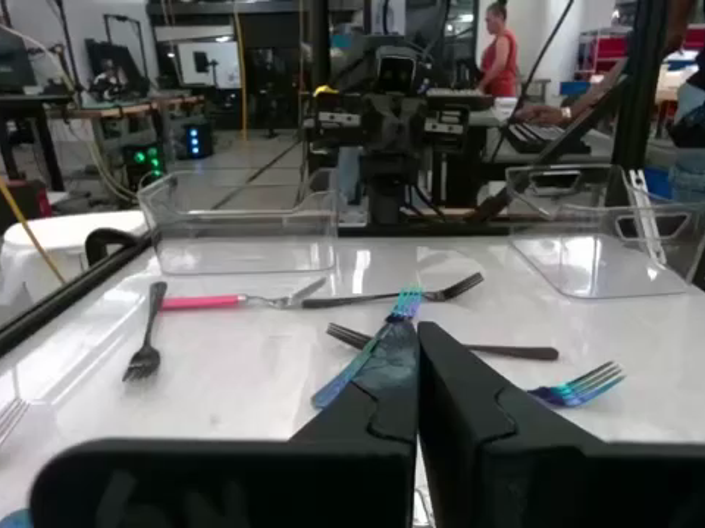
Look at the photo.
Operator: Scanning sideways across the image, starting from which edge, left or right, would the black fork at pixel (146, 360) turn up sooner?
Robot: Left.
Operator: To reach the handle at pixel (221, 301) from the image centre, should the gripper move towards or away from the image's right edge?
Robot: Away from.
